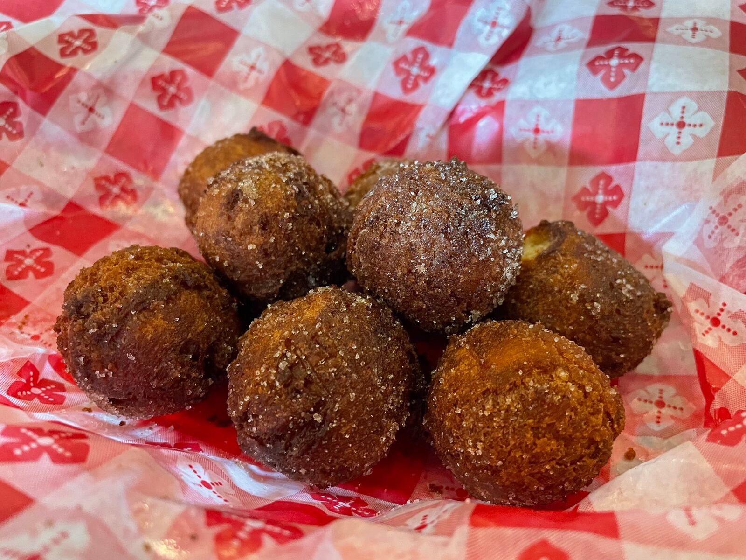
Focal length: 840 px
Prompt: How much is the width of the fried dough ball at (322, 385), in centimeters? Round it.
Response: 4 centimeters

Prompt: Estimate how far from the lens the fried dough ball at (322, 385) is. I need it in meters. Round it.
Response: Somewhere near 0.16 meters.

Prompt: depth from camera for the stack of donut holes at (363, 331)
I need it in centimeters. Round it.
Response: Around 17 centimeters.

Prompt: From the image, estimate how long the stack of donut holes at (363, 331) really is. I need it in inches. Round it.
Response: Roughly 5 inches.

